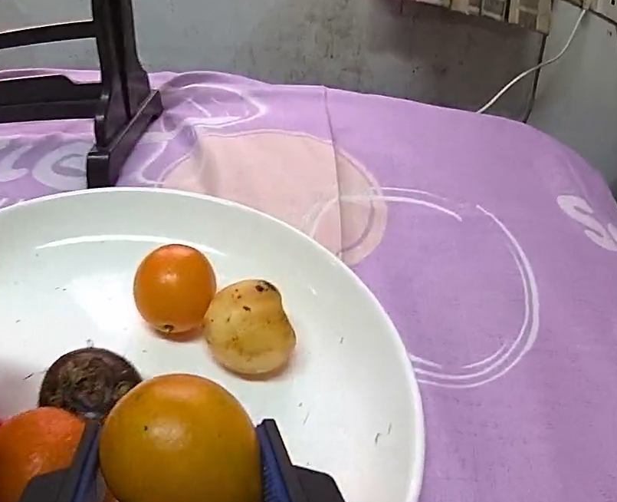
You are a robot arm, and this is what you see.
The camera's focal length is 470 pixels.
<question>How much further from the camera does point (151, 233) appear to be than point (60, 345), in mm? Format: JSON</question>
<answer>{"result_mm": 51}</answer>
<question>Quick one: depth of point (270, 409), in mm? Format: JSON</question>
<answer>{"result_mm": 183}</answer>
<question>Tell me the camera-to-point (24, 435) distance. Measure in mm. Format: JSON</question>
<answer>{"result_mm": 111}</answer>
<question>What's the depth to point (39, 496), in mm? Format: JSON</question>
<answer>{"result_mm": 73}</answer>
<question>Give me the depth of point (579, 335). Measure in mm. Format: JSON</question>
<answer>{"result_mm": 235}</answer>
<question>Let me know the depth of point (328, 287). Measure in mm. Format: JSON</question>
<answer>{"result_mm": 217}</answer>
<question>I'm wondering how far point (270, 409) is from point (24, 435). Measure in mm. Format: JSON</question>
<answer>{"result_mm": 99}</answer>
